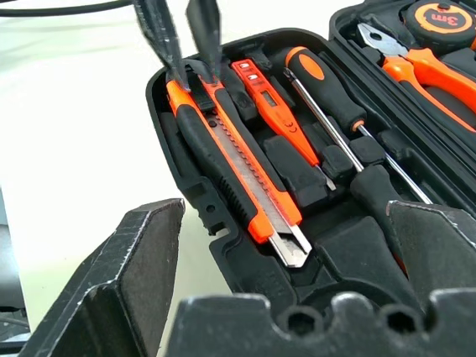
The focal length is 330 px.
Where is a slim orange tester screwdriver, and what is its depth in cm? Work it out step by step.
Position in the image: (273, 108)
Edge pixels: (275, 131), (295, 118)
Size in pixels = √((295 - 275)² + (131 - 118)²) = 24 px
True size ≈ 1.6 cm
Depth = focal length · true size / size in pixels = 330 · 1.6 / 24 = 22.0 cm
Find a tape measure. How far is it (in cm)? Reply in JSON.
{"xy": [445, 28], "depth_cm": 26.1}
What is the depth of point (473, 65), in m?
0.241
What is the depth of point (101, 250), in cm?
6.7
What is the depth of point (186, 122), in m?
0.198
